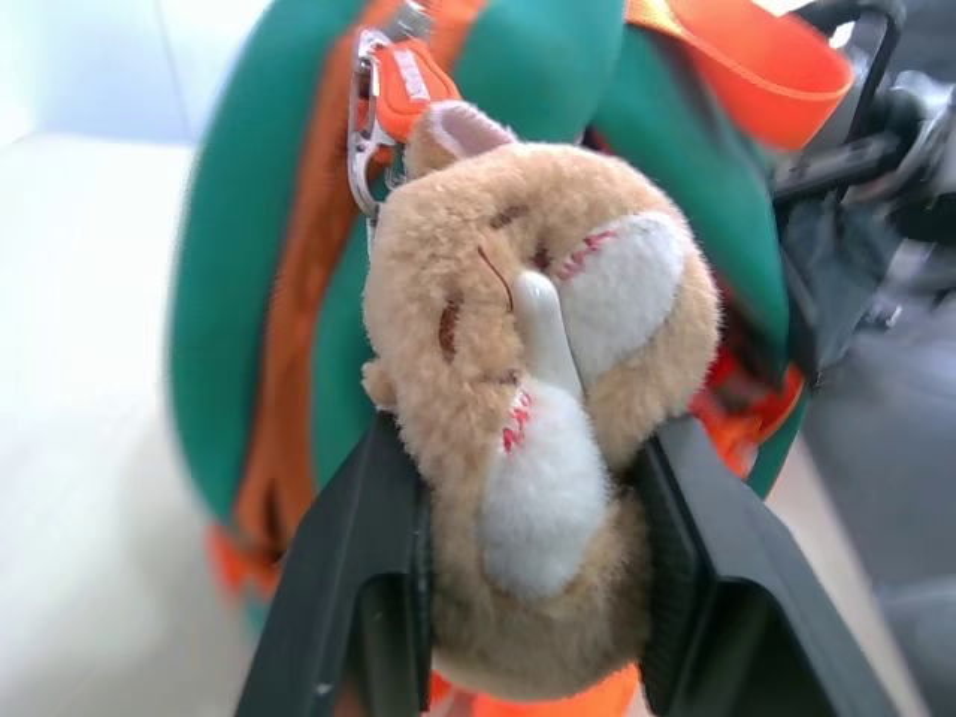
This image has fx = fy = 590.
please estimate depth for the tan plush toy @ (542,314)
7.4 cm.

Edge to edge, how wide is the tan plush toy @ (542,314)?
3.7 cm.

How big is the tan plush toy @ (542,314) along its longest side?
7.2 cm.

